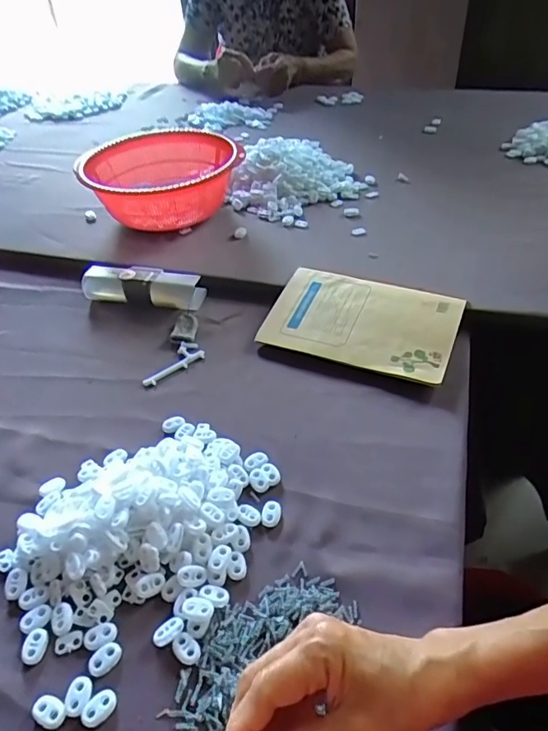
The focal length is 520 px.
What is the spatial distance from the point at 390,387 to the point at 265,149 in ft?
1.830

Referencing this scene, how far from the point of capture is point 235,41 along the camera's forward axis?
61.39 inches

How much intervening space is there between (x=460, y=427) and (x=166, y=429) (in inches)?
11.15

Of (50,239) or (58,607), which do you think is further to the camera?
(50,239)

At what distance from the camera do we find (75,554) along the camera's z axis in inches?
15.33

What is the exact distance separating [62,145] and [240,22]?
71.6cm

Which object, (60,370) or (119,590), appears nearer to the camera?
(119,590)

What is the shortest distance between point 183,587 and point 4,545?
0.534 feet

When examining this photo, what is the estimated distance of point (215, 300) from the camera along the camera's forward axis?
26.47 inches

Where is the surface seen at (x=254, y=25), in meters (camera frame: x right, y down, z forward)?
(-0.056, -0.990, 1.499)

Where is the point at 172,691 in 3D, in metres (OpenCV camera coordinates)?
(-0.067, 0.215, 0.339)

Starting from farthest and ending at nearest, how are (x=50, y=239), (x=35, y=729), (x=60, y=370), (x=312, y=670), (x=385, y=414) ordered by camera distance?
(x=50, y=239) → (x=60, y=370) → (x=385, y=414) → (x=35, y=729) → (x=312, y=670)

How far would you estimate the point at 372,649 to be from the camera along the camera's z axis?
272 mm

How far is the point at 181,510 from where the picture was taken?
1.354ft

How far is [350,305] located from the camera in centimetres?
60.9

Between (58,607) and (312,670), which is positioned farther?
(58,607)

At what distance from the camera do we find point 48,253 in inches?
30.76

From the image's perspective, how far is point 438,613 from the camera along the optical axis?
0.369 meters

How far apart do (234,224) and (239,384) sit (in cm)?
33.7

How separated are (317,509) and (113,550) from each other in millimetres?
165

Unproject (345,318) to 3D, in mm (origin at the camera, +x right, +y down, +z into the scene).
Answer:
(83, -55, 595)

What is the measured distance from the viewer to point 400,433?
0.490 m

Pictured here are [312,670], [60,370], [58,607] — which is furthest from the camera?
[60,370]
